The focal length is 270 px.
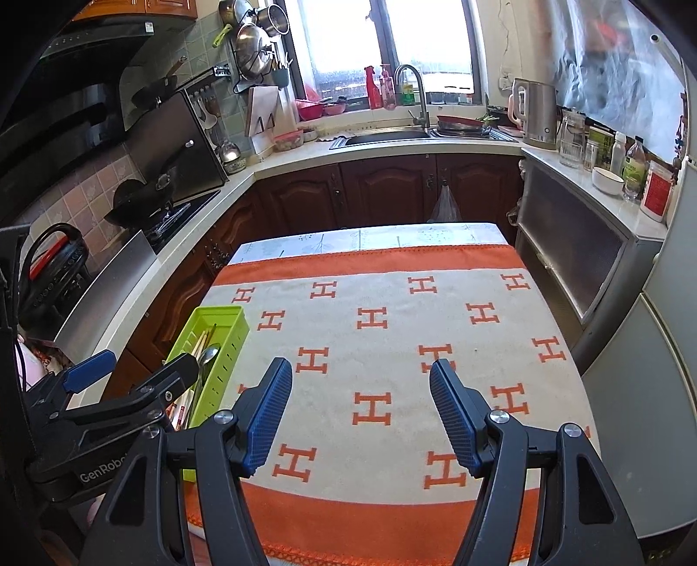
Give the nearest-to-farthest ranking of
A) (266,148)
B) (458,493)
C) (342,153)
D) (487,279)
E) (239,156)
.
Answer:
1. (458,493)
2. (487,279)
3. (342,153)
4. (239,156)
5. (266,148)

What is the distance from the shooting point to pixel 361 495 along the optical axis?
0.232m

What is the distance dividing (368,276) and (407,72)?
130.4cm

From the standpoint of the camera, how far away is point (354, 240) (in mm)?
596

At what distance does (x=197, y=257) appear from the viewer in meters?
0.644

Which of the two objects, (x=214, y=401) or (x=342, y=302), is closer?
(x=214, y=401)

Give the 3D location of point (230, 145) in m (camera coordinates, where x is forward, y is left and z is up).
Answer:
(0.965, 0.594, 0.700)

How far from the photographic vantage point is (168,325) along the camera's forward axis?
20.78 inches

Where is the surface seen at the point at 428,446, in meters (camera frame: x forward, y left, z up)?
(0.262, -0.077, -0.167)

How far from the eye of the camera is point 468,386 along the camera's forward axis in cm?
30.7

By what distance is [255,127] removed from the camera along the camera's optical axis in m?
0.933

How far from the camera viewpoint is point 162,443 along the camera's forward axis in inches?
2.35

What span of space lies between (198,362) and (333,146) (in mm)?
994

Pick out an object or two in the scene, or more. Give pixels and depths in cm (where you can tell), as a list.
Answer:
- fridge [662,370]
- kettle [533,109]: 68.8 cm
- tray [220,311]: 43.0 cm

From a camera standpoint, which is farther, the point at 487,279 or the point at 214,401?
the point at 487,279

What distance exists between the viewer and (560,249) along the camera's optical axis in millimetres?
672

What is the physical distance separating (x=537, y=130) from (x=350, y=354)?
111.5 centimetres

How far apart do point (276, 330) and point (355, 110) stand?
4.423 ft
